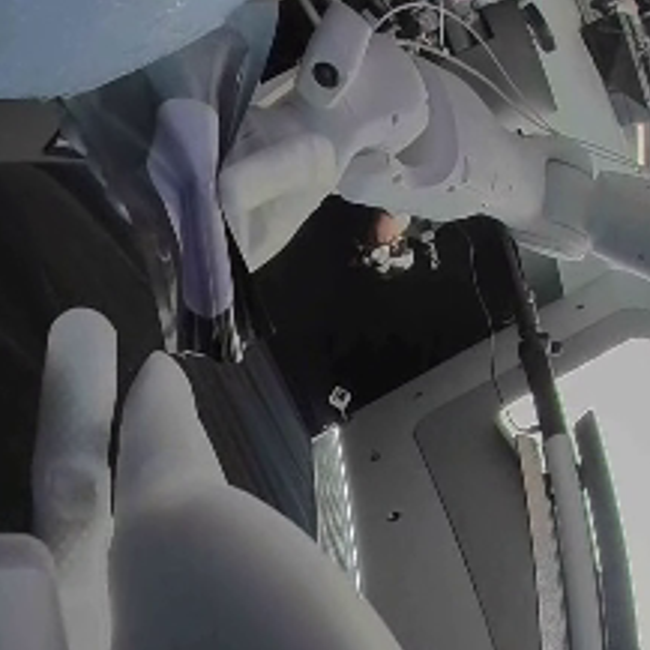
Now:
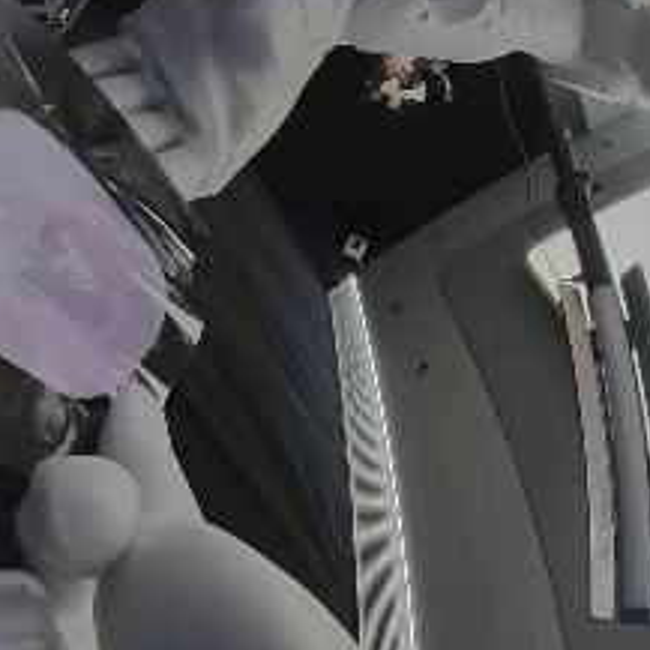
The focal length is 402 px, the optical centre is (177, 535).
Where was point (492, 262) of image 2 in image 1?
[462, 422]
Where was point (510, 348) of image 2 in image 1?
[479, 499]
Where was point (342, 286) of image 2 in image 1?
[325, 433]
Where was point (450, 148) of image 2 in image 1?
[433, 310]
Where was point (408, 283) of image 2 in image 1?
[386, 436]
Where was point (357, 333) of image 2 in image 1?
[336, 478]
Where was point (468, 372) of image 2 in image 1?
[438, 522]
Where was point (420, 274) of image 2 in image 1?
[398, 427]
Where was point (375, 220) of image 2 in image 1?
[359, 374]
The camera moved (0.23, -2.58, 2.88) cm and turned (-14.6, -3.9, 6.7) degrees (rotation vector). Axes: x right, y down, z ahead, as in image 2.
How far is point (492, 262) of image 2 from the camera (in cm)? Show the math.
In image 1: (462, 422)
Lens distortion: too large to triangulate
Estimated depth ≈ 158.9 cm
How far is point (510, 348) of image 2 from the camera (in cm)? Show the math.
In image 1: (479, 499)
Lens distortion: too large to triangulate
Estimated depth ≈ 138.5 cm
